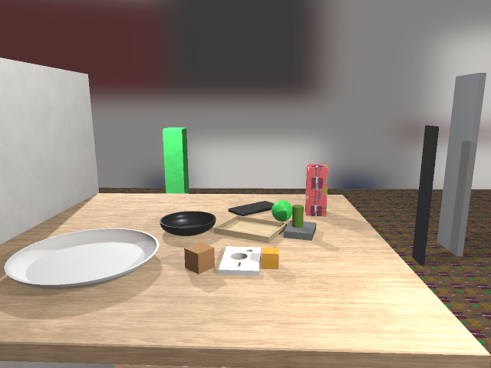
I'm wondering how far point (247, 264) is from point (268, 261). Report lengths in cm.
about 4.1cm
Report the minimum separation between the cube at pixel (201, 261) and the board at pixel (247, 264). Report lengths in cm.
about 1.1cm
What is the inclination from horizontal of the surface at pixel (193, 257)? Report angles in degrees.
about 90 degrees
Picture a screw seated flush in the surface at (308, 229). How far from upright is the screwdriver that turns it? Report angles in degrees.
about 1 degree
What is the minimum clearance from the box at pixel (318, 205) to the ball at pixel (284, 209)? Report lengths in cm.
about 5.7cm
